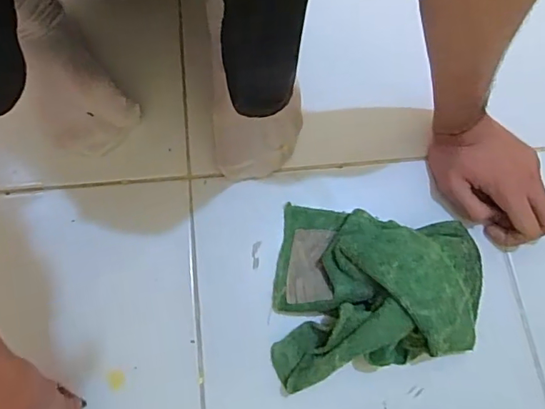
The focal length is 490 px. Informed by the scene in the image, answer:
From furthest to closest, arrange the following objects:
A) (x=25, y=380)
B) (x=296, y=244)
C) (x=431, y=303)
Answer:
(x=296, y=244) > (x=431, y=303) > (x=25, y=380)

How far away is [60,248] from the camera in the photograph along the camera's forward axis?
0.469 meters

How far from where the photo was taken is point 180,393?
44.4 centimetres

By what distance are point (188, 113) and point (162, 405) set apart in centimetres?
28.2

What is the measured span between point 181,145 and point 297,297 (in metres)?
0.193

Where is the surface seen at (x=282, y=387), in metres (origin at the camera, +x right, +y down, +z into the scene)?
(0.005, 0.159, 0.453)

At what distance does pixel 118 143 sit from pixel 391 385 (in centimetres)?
34.6

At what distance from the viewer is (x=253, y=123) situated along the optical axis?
1.611ft

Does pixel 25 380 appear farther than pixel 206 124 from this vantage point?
No

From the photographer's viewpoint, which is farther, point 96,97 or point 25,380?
point 96,97

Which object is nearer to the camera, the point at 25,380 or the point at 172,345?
the point at 25,380

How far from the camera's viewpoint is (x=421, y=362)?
1.534ft

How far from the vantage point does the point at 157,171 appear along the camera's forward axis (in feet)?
1.648

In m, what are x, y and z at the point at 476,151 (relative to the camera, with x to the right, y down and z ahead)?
(0.187, -0.051, 0.479)

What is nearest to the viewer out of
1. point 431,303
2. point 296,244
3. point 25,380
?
point 25,380

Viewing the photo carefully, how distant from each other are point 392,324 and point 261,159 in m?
0.190

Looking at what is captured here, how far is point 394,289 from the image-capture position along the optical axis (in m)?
0.428

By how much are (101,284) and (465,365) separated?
1.110 feet

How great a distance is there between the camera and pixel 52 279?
18.05 inches

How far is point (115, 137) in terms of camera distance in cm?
49.5

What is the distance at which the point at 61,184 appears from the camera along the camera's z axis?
482 millimetres

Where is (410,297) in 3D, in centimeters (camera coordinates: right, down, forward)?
(11.0, 7.4, 42.7)

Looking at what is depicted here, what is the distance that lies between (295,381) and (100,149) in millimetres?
289
